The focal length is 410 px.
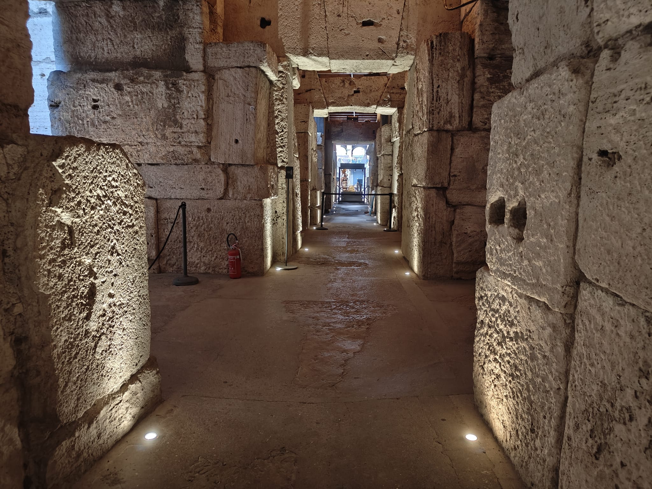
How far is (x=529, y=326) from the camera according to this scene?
165cm

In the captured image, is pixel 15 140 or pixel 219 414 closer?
pixel 15 140

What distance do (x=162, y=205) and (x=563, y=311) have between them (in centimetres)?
491

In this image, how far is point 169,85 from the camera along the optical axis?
4934mm

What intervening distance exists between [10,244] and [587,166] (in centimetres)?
195

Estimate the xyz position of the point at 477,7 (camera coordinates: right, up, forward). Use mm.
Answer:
(1746, 2728, 4664)

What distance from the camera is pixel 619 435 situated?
112cm

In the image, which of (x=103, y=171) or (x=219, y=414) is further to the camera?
(x=219, y=414)

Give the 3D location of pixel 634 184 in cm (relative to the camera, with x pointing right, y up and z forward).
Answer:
(82, 16, 108)

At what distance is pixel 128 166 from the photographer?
6.63 feet

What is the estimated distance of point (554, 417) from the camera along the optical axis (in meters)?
1.47

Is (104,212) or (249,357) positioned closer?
(104,212)

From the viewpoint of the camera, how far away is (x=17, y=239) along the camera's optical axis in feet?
4.66

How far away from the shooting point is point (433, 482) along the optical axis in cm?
173

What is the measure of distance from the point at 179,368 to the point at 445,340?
202 centimetres

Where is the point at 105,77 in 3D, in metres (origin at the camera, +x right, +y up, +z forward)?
(-2.66, 2.02, 4.90)

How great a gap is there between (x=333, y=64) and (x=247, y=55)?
1333 mm

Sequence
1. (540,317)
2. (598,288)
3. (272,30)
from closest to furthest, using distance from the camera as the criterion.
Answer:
(598,288), (540,317), (272,30)

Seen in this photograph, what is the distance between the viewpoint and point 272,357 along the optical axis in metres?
2.96

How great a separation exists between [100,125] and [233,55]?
1872mm

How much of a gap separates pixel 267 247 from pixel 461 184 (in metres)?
2.66

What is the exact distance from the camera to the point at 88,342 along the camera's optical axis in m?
1.75

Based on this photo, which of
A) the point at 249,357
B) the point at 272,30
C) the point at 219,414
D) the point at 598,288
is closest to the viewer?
the point at 598,288
